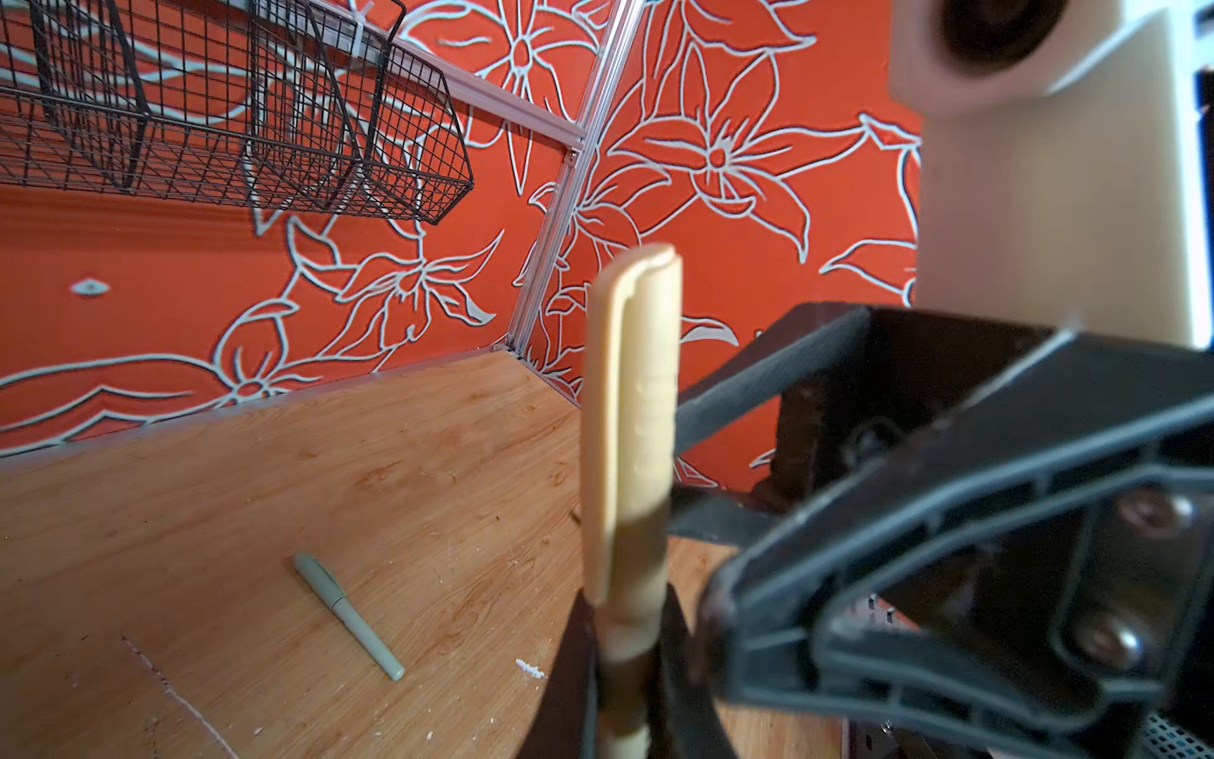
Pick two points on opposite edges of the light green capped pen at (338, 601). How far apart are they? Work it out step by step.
Physical size ≈ 13.9 cm
Edge pixels: (297, 554), (403, 675)
Size in the image = √((403 − 297)² + (675 − 554)²) = 161 px
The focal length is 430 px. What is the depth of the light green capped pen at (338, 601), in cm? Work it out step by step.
Distance = focal length × physical size ÷ size in the image = 430 × 13.9 ÷ 161 = 37.1 cm
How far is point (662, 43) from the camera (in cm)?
67.9
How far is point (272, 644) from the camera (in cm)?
32.8
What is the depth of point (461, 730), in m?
0.33
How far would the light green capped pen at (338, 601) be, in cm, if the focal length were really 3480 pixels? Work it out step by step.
Distance = focal length × physical size ÷ size in the image = 3480 × 13.9 ÷ 161 = 300.4 cm
